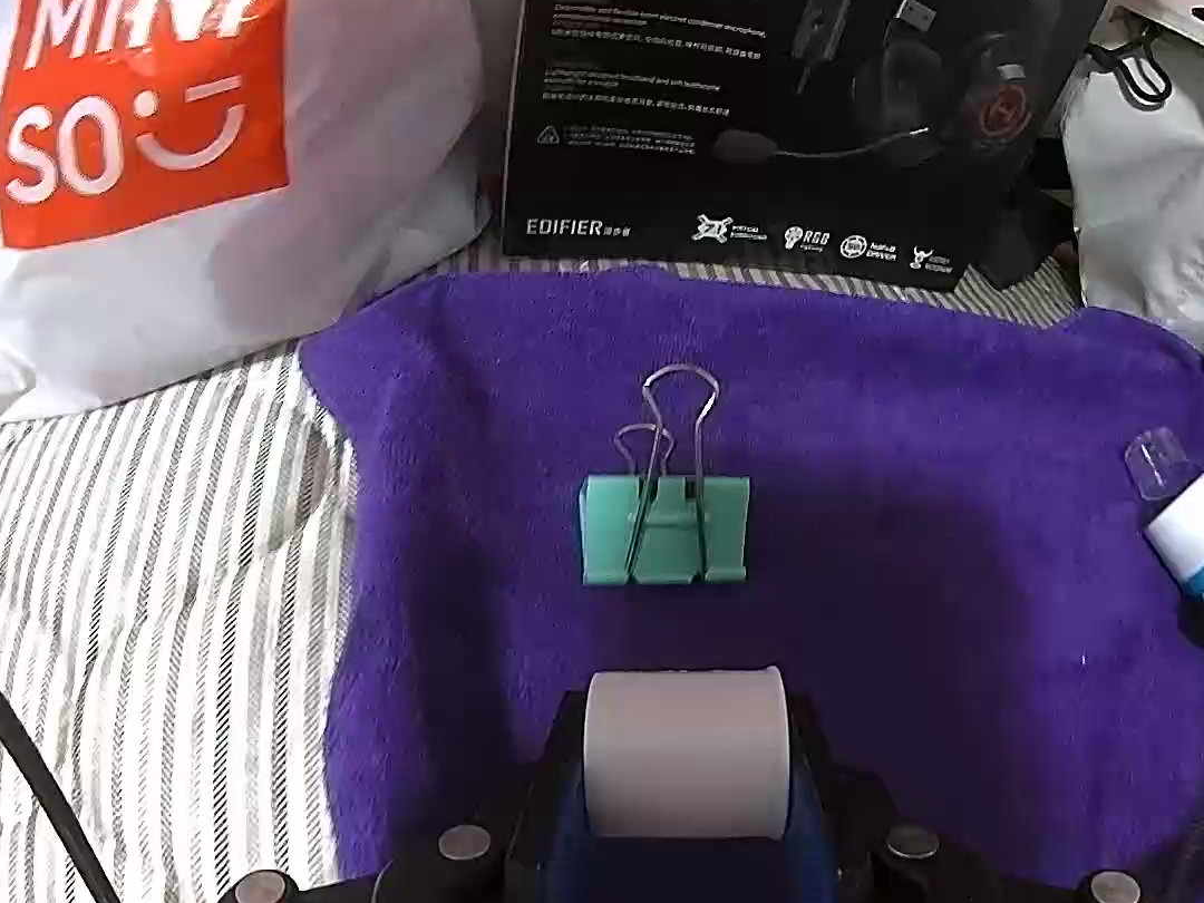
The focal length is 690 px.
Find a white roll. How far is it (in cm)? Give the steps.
Pixel: (686, 757)
Edge pixels: (583, 753), (789, 753)
Apparent size = 789 - 583 = 206 px
True size ≈ 3.1 cm
Depth = focal length × true size / apparent size = 690 × 3.1 / 206 = 10.4 cm
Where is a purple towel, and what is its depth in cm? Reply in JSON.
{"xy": [959, 581], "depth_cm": 19.4}
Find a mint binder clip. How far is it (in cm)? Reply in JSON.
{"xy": [654, 525], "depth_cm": 16.6}
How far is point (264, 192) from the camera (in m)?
0.128
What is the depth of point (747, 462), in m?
0.201
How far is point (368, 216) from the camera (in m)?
0.174
